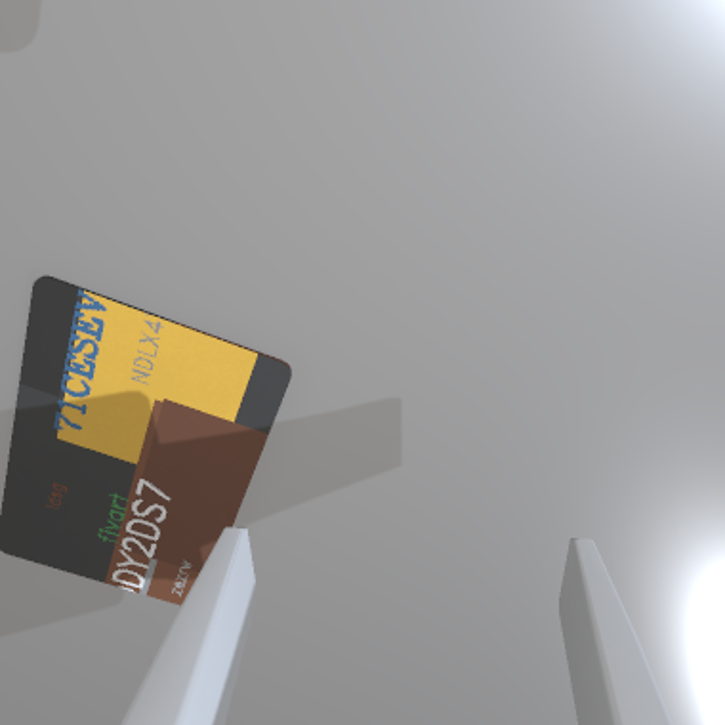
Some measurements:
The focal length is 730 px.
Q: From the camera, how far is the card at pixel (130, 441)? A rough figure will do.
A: roughly 7 in
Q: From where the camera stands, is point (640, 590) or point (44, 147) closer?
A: point (44, 147)
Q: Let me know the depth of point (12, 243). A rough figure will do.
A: roughly 6 in
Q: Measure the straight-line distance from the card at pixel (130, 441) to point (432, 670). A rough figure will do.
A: roughly 4 in
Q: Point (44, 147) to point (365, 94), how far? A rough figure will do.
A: roughly 2 in
